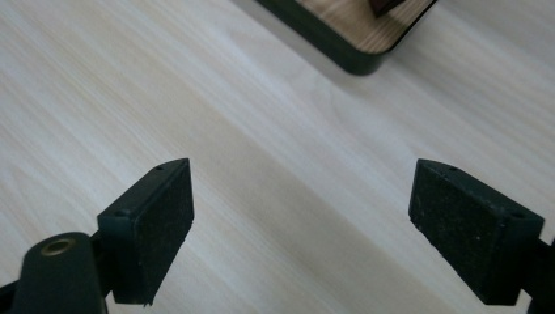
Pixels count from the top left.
- more distant of the point at x=491, y=283 / the point at x=250, y=175: point at x=250, y=175
- camera depth of the point at x=466, y=73 (mm): 213
- the point at x=16, y=63 distance from lens (mm): 216
- Distance (the point at x=466, y=73, the point at x=491, y=283) (mm): 197
- the point at x=16, y=63 / the point at x=409, y=67 distance (mm): 299
